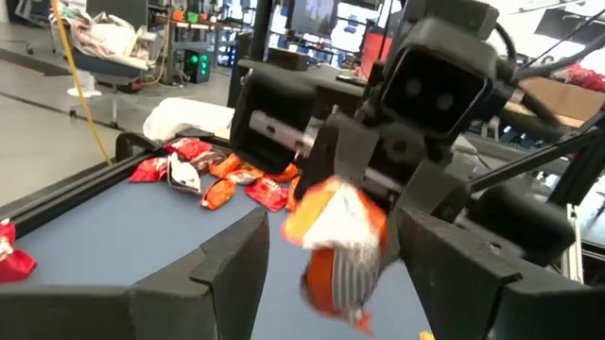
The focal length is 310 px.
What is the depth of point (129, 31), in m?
2.678
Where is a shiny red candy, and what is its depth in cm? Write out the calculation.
Pixel: (152, 169)
Edges: (134, 170), (166, 170)
Span in the image = 166 - 134 = 32 px
Real span ~ 5.1 cm
Distance = focal length * real span / span in the image = 310 * 5.1 / 32 = 49.4 cm
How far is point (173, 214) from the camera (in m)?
0.420
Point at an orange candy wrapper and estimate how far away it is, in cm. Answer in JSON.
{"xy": [221, 190], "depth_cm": 47.9}
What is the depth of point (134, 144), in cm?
54.4
